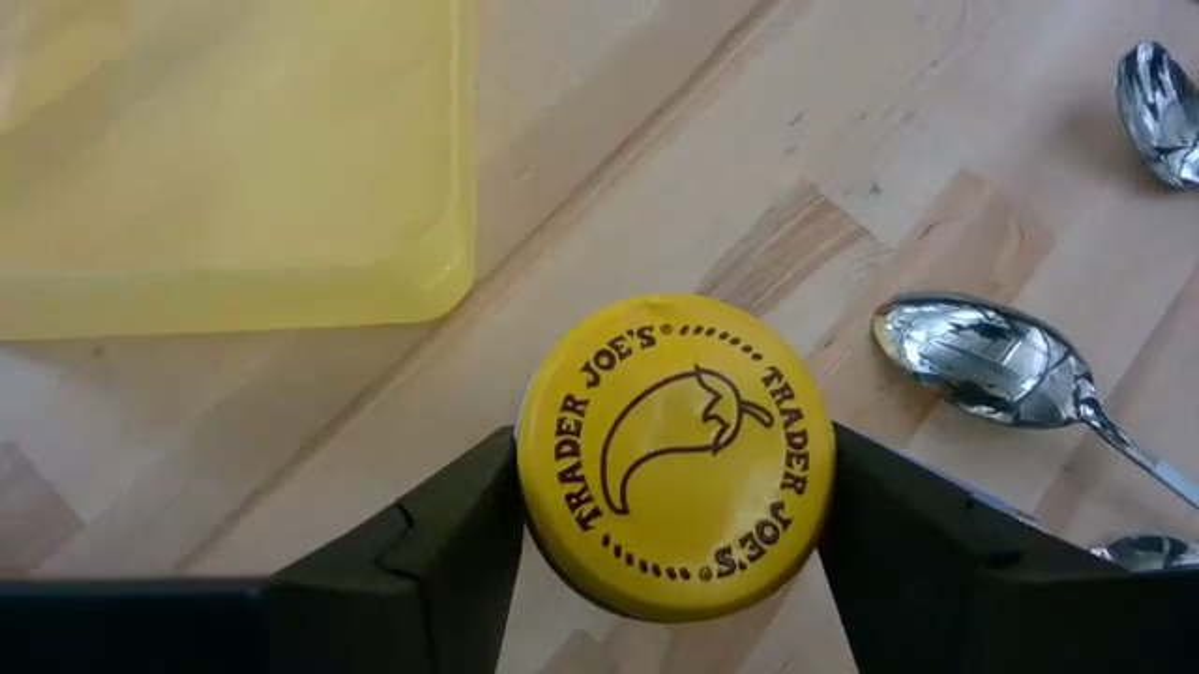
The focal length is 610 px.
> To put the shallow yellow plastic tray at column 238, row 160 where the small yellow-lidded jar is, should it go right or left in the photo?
Right.
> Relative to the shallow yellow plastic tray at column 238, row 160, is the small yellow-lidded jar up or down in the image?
Down.
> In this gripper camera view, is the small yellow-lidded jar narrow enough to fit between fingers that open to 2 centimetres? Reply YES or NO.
NO.
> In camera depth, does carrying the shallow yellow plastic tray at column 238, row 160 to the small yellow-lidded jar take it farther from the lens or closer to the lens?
Closer.
